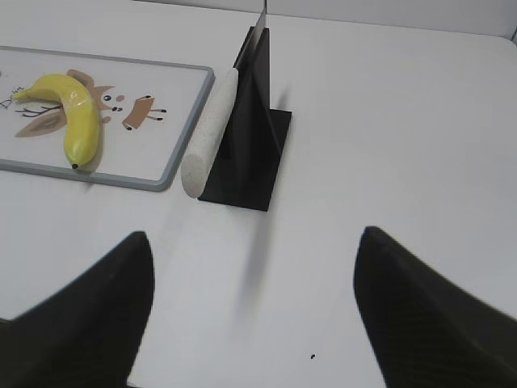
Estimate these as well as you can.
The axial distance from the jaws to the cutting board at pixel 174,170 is 0.319 m.
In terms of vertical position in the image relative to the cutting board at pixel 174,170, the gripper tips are further down.
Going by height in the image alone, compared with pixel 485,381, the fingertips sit higher.
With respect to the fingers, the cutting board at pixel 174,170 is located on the left.
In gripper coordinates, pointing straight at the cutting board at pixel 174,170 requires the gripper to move down.
